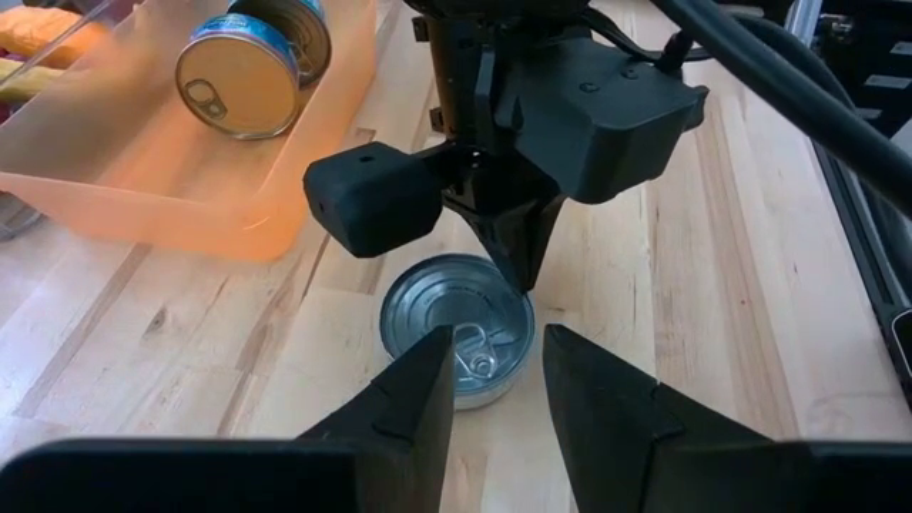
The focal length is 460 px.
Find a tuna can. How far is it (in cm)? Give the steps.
Position in the image: (453, 292)
Edges: (399, 276), (520, 372)
Size in the image = √((520 − 399)² + (372 − 276)²) = 154 px
Actual size ≈ 8.6 cm
Distance from the camera = focal length × actual size / size in the image = 460 × 8.6 / 154 = 25.7 cm
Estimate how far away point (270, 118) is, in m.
0.366
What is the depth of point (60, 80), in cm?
31.6
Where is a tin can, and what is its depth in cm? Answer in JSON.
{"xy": [311, 49], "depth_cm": 38.8}
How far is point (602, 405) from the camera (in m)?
0.074
